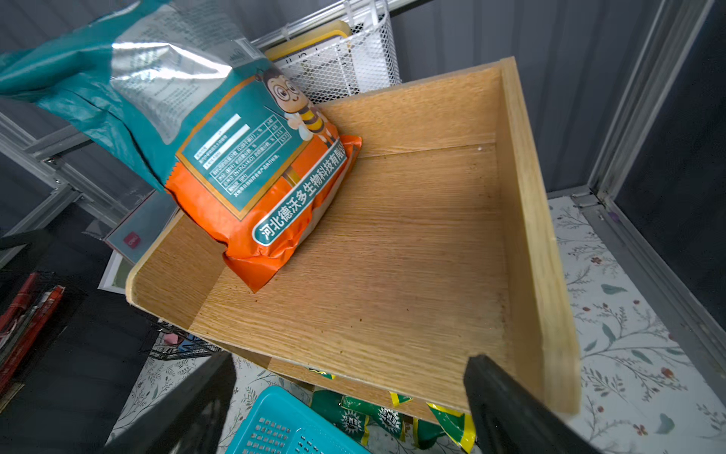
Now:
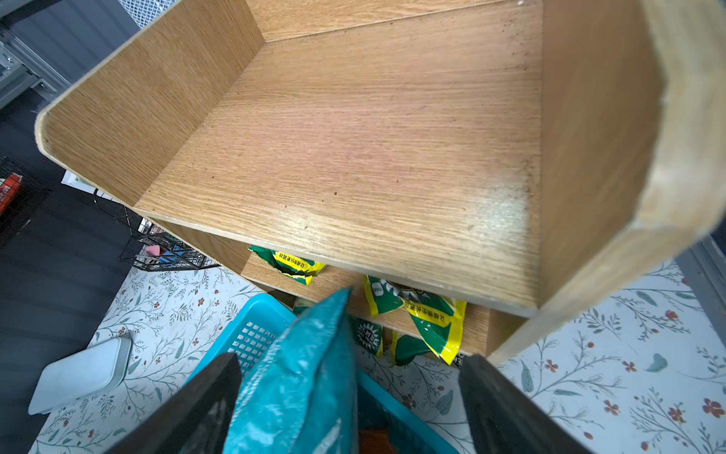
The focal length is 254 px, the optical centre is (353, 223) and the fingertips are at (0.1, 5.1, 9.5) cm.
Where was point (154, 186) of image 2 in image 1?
[205, 308]
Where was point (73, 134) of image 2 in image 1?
[151, 283]
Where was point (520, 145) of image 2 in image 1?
[493, 280]
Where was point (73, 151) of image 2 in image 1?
[151, 296]
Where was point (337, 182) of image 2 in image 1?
[360, 309]
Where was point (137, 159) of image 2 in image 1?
[192, 288]
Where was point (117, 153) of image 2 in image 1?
[179, 288]
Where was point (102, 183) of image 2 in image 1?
[168, 316]
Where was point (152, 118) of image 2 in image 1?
[204, 253]
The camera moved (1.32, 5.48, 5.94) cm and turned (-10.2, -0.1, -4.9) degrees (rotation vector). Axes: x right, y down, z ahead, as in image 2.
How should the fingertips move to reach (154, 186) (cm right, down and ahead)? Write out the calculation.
Match in image 1: (205, 308)
Lens distortion: small, but non-square pixels can throw off triangulation
Depth ≈ 23.3 cm
Right of the camera ≈ -18.2 cm
Down from the camera ≈ -3.1 cm
Offset = (right, down, depth) − fingertips = (-18.2, -3.1, 23.3) − (0.1, 5.1, 9.5) = (-18.3, -8.2, 13.8) cm
Between the fingers? no
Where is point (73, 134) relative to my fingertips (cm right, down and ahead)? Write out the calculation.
Match in image 1: (151, 283)
Lens distortion: small, but non-square pixels can throw off triangulation
Depth ≈ 18.8 cm
Right of the camera ≈ -20.8 cm
Down from the camera ≈ -6.1 cm
Offset = (right, down, depth) − fingertips = (-20.8, -6.1, 18.8) − (0.1, 5.1, 9.5) = (-20.9, -11.2, 9.3) cm
Between the fingers? no
